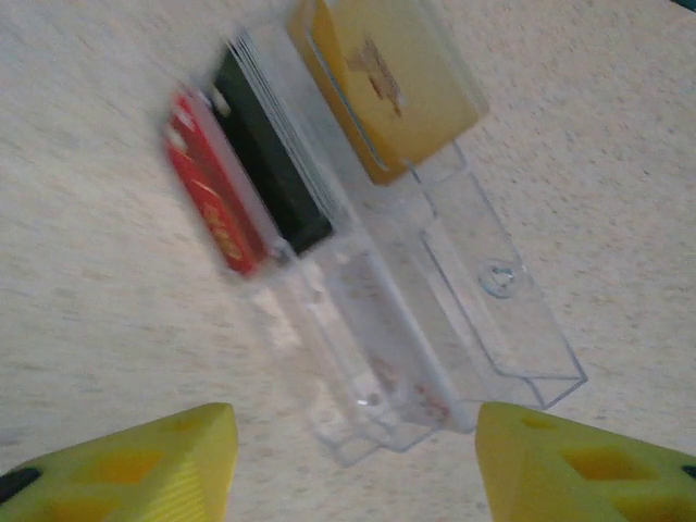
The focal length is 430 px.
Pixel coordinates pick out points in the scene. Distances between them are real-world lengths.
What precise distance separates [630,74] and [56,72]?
15.60 inches

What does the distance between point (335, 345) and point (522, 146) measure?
0.19 metres

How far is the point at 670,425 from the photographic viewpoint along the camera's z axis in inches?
11.56

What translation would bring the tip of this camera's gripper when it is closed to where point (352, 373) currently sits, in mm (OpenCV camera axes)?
(1, 27, 151)

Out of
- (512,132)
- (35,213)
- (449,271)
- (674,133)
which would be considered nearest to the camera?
(35,213)

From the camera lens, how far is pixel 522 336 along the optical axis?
0.902 ft

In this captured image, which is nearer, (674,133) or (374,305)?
(374,305)

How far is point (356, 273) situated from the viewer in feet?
0.83

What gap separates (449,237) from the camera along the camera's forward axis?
0.27 m

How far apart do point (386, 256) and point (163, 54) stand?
0.17 metres

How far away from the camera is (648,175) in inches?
12.66

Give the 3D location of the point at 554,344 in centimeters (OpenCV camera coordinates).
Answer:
(13.5, 5.2, 28.0)

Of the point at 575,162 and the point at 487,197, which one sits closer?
the point at 487,197

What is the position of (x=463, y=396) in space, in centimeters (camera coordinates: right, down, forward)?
(7.0, 8.0, 25.8)

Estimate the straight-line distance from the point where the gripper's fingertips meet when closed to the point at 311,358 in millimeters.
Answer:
150

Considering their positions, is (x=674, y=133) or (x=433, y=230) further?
(x=674, y=133)

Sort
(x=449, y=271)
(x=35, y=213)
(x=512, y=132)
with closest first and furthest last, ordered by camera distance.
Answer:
(x=35, y=213) → (x=449, y=271) → (x=512, y=132)

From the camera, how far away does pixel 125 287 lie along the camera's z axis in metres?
0.22

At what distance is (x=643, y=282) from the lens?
0.31 meters

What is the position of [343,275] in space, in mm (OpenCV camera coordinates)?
(-4, 6, 251)

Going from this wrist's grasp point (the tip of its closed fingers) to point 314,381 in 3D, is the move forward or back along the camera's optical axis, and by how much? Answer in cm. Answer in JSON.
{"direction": "forward", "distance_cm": 14.6}

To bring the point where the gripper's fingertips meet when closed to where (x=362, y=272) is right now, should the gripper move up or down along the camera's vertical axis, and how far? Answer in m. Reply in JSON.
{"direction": "up", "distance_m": 0.030}

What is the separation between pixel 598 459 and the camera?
0.231 ft

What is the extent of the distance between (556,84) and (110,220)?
31.3 centimetres

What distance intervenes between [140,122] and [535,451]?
0.812 ft

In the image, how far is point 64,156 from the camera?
223 mm

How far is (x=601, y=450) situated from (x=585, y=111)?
31.6cm
